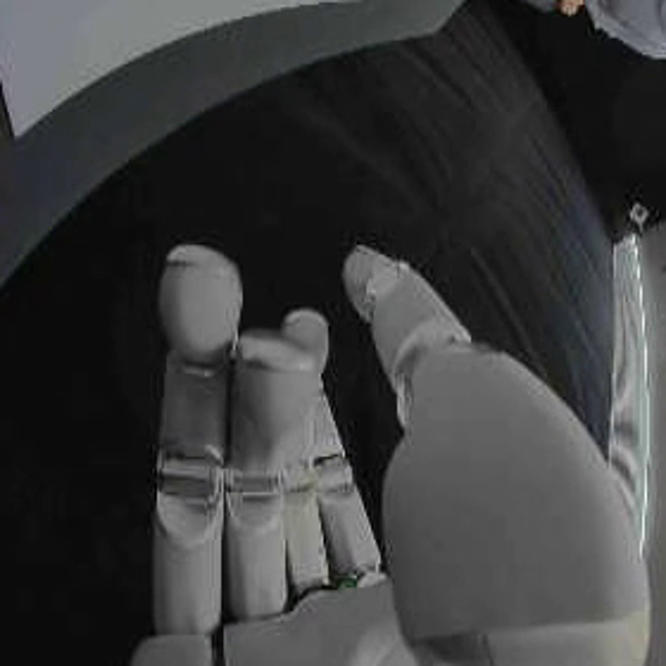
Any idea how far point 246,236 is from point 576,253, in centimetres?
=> Somewhere around 184.8 cm.
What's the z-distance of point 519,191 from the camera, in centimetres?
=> It's about 127.7 cm away.
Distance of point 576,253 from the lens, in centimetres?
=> It's about 153.3 cm away.
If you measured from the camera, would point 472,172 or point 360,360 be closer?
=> Point 360,360 is nearer.
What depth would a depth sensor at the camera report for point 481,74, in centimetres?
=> About 141.5 cm.
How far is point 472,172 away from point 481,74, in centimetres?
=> Estimated: 75.6 cm.
